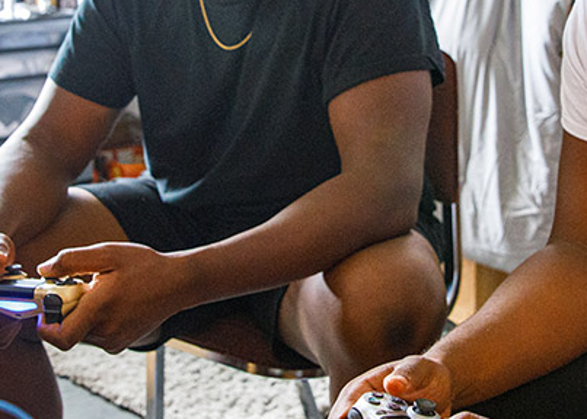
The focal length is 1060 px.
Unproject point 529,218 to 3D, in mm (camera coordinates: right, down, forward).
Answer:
(499, 21, 2211)

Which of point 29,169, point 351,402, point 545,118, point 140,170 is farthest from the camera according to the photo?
point 140,170

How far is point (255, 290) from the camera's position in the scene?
1.37 meters

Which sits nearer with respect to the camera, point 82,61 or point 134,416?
point 82,61

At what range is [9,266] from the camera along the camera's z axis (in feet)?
4.25

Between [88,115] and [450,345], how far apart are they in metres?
0.86

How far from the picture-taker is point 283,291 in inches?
56.6

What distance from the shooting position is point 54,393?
5.38 feet

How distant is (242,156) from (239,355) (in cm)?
32

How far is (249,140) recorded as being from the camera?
158 centimetres

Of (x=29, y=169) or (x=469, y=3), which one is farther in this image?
(x=469, y=3)

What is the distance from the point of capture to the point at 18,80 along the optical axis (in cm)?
349

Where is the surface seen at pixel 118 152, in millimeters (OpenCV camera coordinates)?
(-582, -197, 3643)

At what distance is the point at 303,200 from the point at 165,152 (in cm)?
35

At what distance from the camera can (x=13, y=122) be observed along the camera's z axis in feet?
11.3

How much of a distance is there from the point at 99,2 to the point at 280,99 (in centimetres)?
37

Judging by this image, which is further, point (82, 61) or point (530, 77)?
point (530, 77)

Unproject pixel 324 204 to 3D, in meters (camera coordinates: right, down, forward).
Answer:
(0.04, -0.01, 1.38)

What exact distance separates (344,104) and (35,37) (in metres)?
2.29

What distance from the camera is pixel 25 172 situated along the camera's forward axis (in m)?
1.57

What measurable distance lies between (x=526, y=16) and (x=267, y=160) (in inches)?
35.0

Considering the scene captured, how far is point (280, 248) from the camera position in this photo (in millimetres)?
1360

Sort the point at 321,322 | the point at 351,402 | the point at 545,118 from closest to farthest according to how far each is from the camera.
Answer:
the point at 351,402 < the point at 321,322 < the point at 545,118
